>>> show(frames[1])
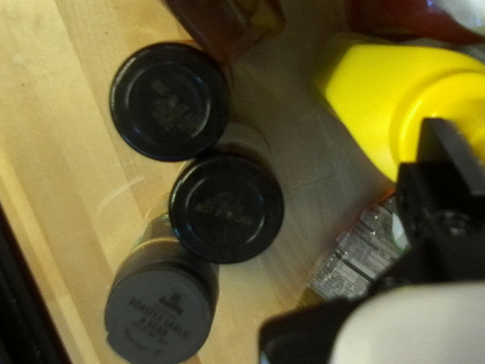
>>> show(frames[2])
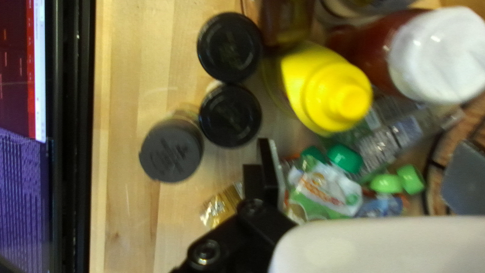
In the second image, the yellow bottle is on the right.
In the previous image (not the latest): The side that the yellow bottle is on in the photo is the right.
